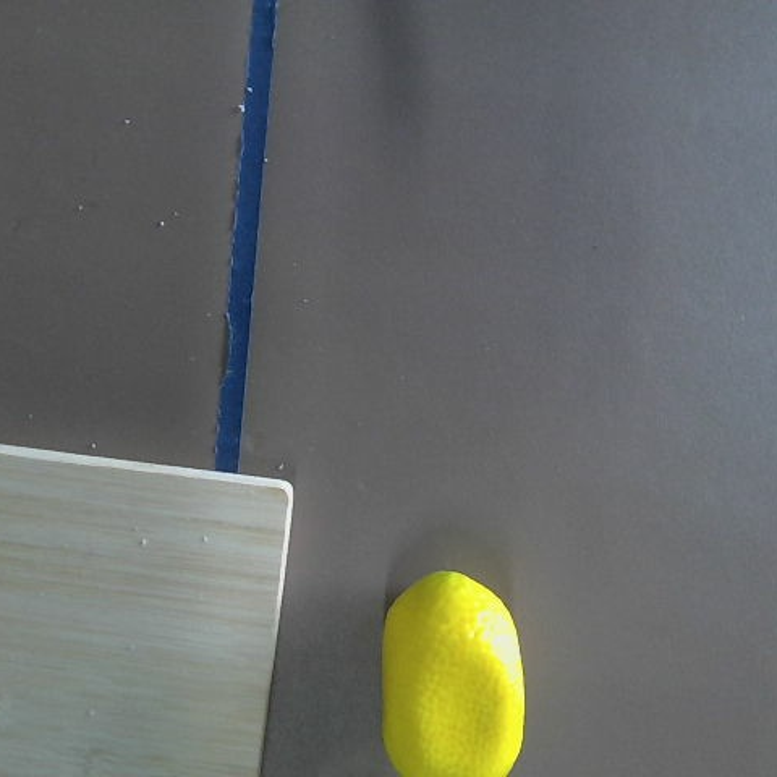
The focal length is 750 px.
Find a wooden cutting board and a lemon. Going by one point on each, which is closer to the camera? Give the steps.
Wooden cutting board: pixel (44, 614), depth ~ 30.2 cm
Lemon: pixel (454, 675), depth ~ 26.9 cm
Comparison: 26.9 < 30.2
Closer: lemon
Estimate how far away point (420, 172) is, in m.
0.30
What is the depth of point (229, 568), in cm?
30.3
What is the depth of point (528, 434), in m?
0.31
